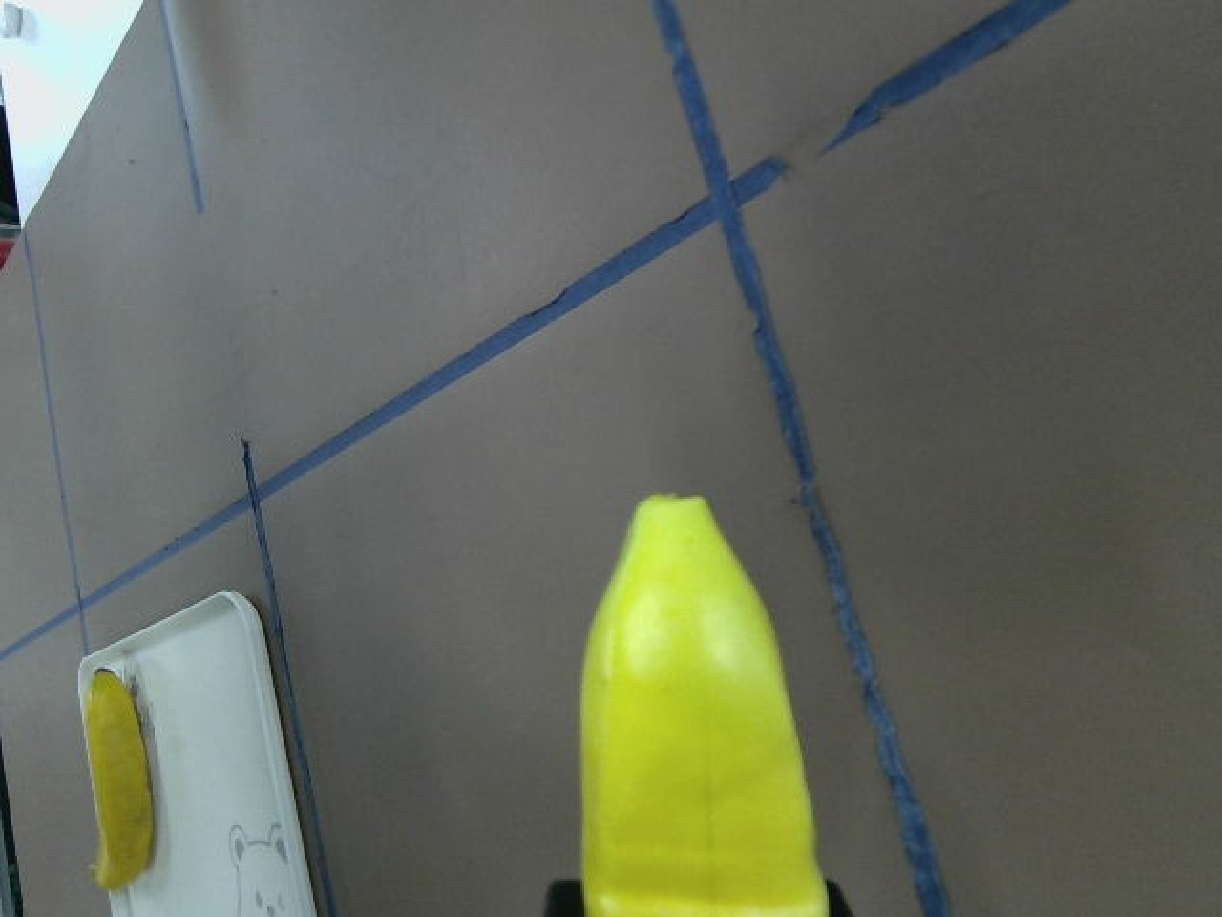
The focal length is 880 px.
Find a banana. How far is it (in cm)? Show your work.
Pixel: (697, 822)
Endpoints: (583, 707), (789, 705)
Span in pixels = sqrt((789 - 583)^2 + (707 - 705)^2) = 206 px
Actual span: about 3.2 cm
Depth = focal length * actual span / span in pixels = 880 * 3.2 / 206 = 13.7 cm
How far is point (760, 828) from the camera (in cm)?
12.8
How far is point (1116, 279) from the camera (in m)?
0.23
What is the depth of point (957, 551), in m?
0.27
